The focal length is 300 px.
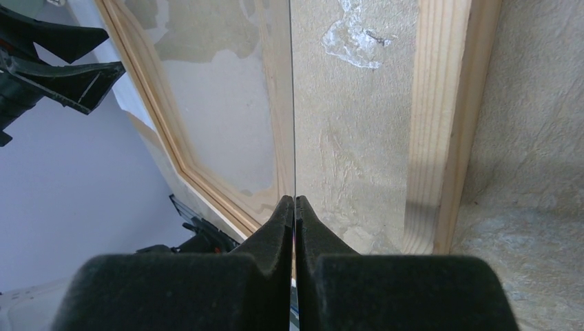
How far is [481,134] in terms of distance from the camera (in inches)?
4.24

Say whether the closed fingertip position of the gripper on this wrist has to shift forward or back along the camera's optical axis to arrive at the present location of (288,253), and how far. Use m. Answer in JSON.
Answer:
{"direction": "back", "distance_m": 0.071}

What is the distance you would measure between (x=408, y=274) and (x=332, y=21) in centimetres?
12.7

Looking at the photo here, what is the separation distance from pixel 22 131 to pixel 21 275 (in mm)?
332

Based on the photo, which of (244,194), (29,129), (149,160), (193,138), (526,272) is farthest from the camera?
(149,160)

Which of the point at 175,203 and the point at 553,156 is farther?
the point at 175,203

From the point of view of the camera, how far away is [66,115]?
684 mm

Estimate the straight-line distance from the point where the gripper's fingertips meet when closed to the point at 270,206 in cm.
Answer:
15.4

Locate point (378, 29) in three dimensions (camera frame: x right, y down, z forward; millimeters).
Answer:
(32, -56, 118)

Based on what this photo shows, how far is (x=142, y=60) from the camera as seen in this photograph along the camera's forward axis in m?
0.393

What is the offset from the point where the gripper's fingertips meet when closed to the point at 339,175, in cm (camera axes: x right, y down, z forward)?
(2.8, -1.2, 3.8)

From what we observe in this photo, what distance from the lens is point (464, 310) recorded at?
3.0 centimetres

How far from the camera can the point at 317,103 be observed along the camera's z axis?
6.64 inches

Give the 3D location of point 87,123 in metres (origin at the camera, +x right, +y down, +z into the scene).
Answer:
(-0.504, -0.114, 0.710)

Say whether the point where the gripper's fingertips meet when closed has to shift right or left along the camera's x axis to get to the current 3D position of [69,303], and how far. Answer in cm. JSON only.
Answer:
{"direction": "left", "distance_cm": 2.2}

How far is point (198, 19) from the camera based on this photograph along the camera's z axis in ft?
0.731

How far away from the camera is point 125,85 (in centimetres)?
54.8

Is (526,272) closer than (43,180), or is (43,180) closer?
(526,272)

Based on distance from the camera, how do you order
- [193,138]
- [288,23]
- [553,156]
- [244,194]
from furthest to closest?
[193,138] → [244,194] → [288,23] → [553,156]

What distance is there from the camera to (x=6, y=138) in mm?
417

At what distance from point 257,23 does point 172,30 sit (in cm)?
14.0

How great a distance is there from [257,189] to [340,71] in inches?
7.34

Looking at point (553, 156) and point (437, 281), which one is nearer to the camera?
point (437, 281)

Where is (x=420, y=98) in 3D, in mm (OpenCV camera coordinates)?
(42, -25, 101)

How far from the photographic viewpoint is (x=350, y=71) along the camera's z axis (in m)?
0.139

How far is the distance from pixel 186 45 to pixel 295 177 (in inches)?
6.13

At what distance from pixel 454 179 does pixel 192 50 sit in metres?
0.235
